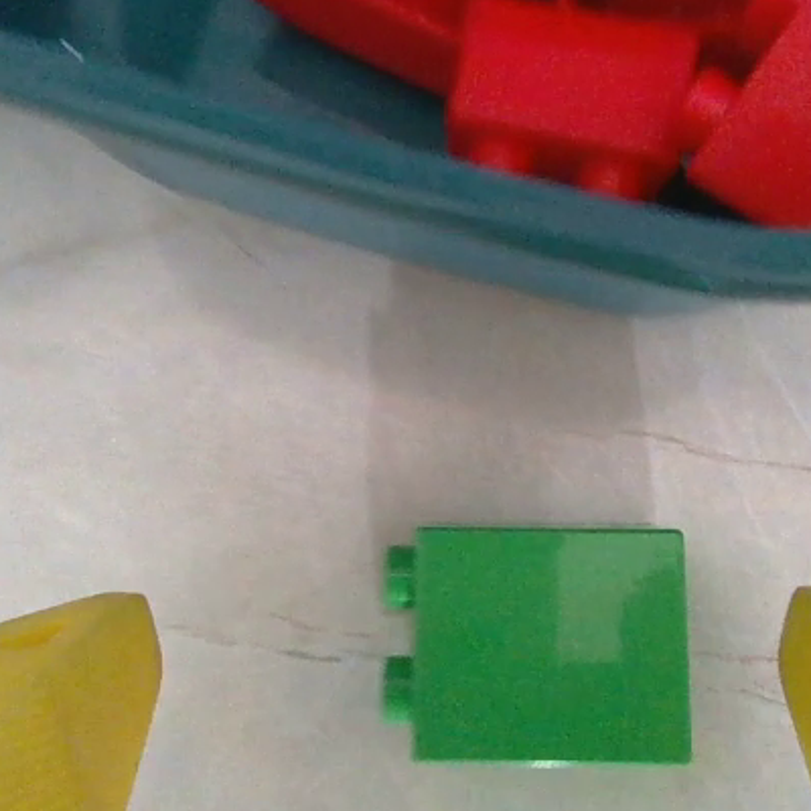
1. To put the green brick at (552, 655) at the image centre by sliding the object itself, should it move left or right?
Left.
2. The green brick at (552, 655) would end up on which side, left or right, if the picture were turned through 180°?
Left.
